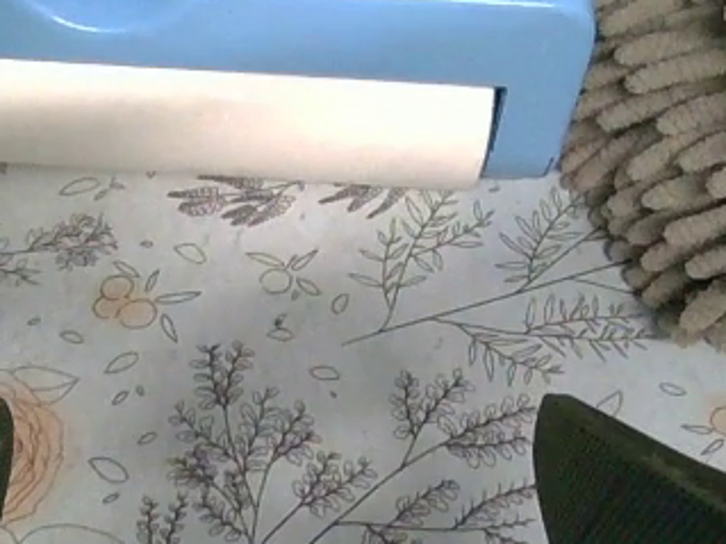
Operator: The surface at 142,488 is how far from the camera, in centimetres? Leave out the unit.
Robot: 20
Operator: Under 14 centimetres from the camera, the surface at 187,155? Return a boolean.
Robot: False
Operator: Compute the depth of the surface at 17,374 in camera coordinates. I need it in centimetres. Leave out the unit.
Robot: 21
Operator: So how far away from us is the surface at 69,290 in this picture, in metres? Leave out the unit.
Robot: 0.22
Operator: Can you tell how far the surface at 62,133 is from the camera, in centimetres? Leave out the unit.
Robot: 22
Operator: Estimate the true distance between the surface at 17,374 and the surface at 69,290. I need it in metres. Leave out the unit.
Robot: 0.03
